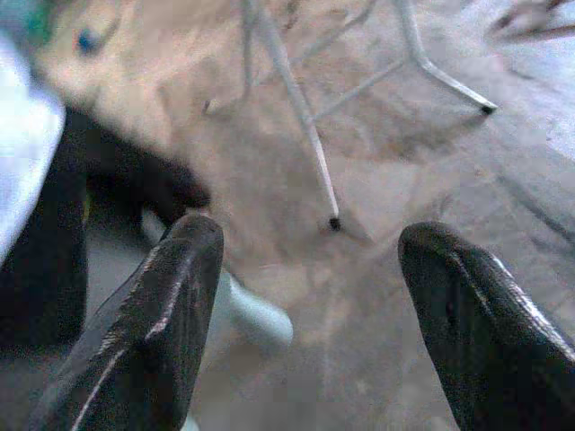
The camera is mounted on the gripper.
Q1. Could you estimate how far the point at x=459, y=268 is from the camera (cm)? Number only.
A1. 7.0

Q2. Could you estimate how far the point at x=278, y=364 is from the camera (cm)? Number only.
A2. 71.3

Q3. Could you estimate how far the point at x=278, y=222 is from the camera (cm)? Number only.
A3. 87.2

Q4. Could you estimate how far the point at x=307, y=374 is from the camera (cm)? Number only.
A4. 69.2

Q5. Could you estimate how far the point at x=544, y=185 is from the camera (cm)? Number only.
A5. 79.7

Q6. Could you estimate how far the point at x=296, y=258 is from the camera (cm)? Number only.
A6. 82.2

